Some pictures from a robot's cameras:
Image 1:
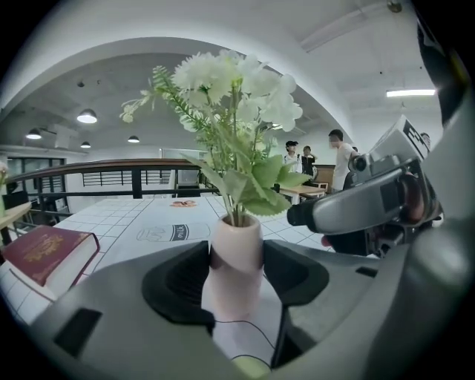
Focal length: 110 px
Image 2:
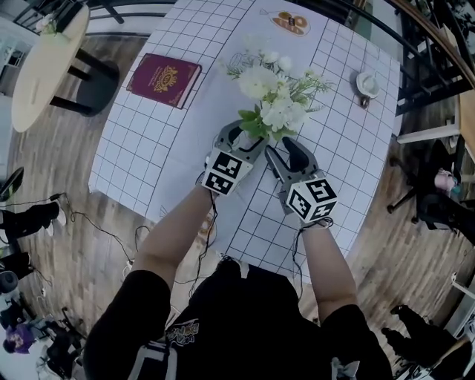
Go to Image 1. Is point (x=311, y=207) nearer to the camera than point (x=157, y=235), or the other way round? Point (x=311, y=207).
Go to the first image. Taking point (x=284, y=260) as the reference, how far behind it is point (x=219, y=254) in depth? About 0.8 in.
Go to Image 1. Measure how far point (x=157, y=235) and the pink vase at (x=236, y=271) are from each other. About 10.4 in.
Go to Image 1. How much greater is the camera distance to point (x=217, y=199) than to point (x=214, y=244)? About 21.7 in.
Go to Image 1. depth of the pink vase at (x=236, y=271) About 3.3 in.
